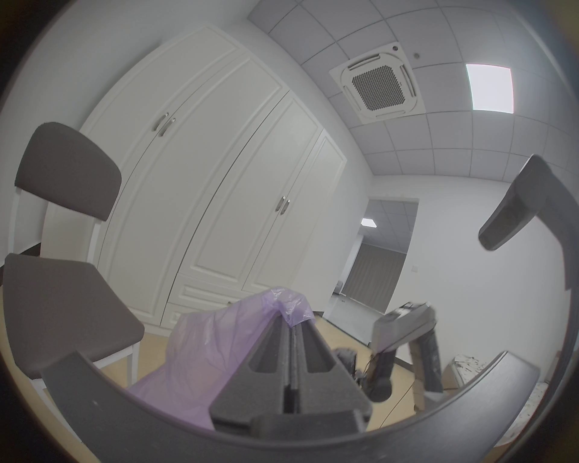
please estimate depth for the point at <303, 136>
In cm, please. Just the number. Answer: 99.5
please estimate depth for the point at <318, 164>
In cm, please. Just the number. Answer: 112.9
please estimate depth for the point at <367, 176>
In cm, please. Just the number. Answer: 273.4
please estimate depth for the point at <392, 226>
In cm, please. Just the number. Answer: 435.9
